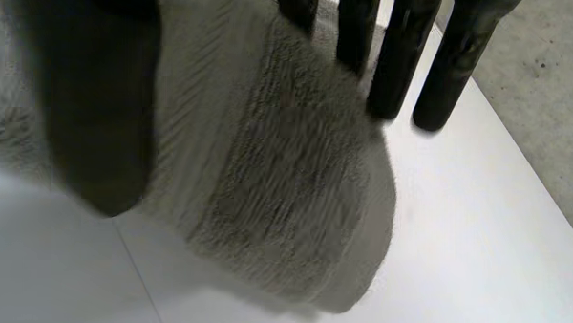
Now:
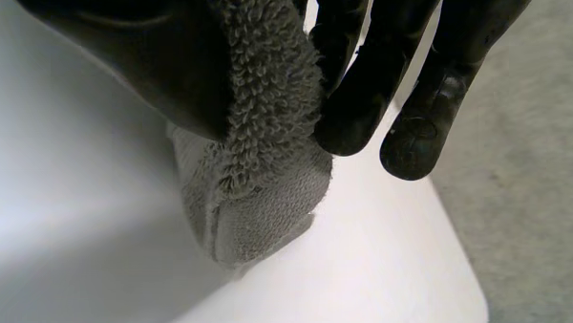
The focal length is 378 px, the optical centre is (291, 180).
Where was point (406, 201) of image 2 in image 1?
[542, 238]
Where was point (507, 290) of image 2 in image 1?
out of view
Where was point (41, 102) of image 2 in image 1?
out of view
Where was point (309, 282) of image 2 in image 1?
out of view
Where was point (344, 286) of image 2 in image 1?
out of view
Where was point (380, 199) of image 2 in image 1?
[517, 245]
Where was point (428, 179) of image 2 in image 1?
[550, 197]
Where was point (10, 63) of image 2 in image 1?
out of view
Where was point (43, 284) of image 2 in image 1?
out of view
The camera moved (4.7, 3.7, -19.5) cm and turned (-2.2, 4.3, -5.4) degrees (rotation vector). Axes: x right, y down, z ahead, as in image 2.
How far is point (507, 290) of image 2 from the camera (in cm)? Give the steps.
Same point in image 1: out of view, so can't triangulate
Estimated depth ≈ 69.0 cm
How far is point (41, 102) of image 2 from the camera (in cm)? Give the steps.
Same point in image 1: out of view, so can't triangulate
Estimated depth ≈ 27.1 cm
